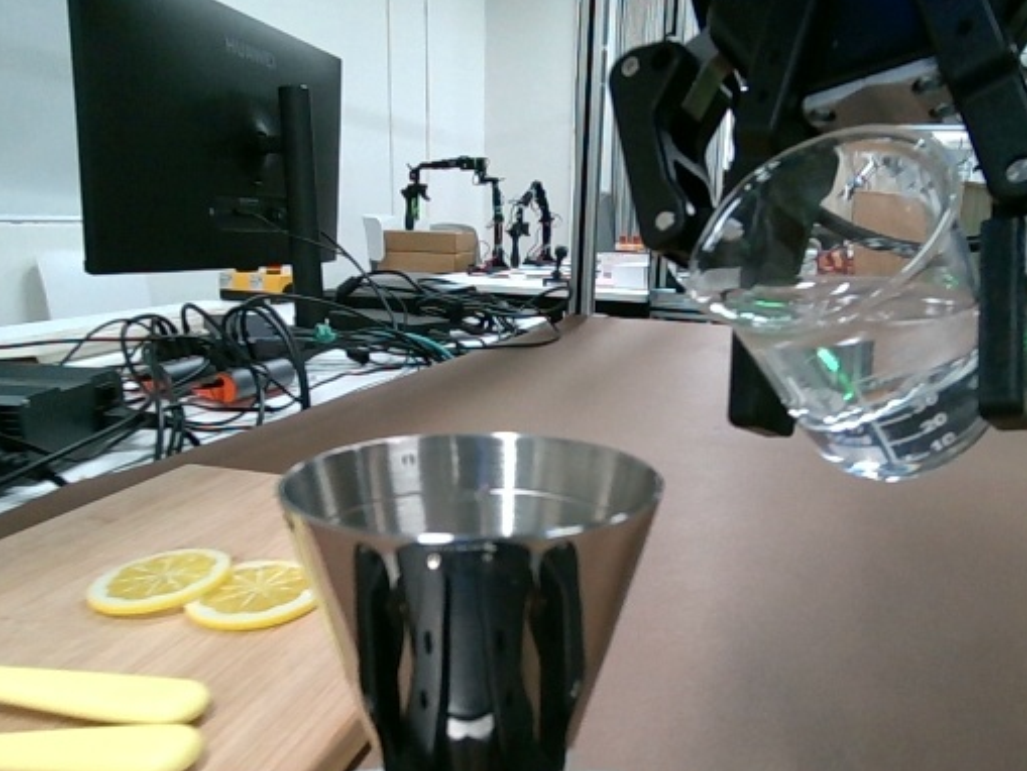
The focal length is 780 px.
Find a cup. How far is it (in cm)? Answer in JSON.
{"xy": [862, 315], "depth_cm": 18.9}
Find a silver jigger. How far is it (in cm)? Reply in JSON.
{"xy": [471, 558], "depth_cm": 7.6}
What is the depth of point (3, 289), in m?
2.152
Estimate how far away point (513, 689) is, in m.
0.084
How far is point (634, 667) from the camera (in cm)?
32.6
